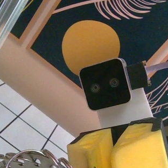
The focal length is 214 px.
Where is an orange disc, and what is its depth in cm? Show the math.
Location: (91, 46)
Edge pixels: (62, 55), (115, 31)
Apparent size = sqrt((115 - 62)^2 + (55 - 31)^2) = 58 px
Physical size ≈ 17.8 cm
Distance = focal length * physical size / apparent size = 214 * 17.8 / 58 = 65.7 cm
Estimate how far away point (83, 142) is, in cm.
13.9
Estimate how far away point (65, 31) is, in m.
0.642
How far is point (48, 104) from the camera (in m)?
0.736
